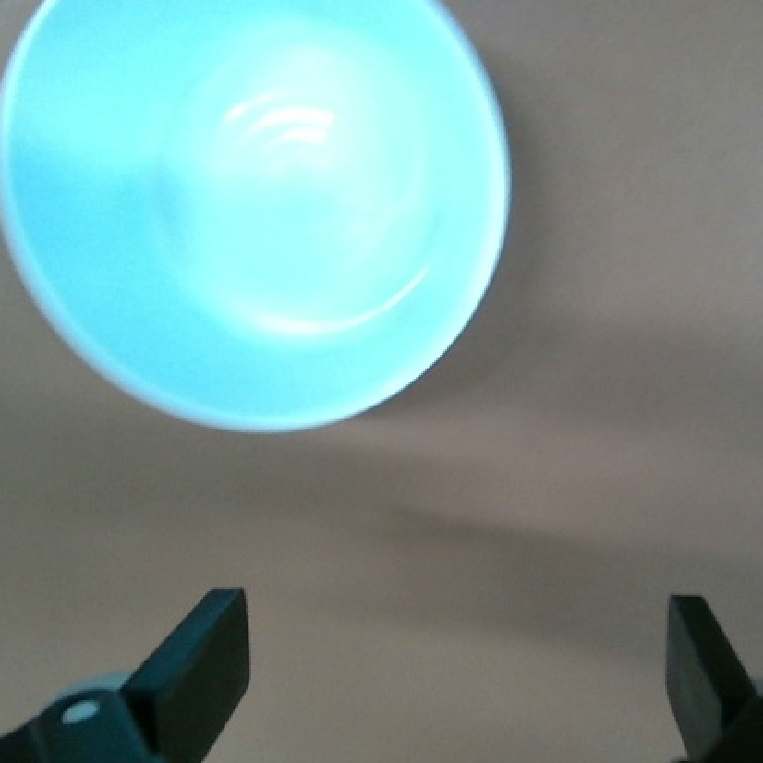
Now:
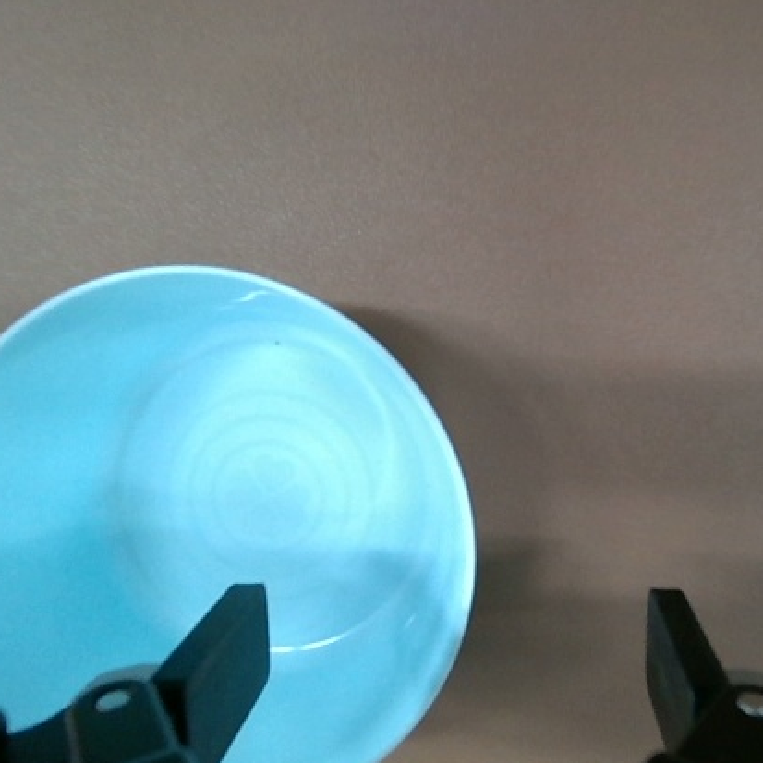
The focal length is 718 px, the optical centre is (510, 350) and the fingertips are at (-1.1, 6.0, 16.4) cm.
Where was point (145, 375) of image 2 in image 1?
[207, 50]
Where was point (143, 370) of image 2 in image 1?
[207, 43]
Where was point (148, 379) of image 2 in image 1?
[210, 54]
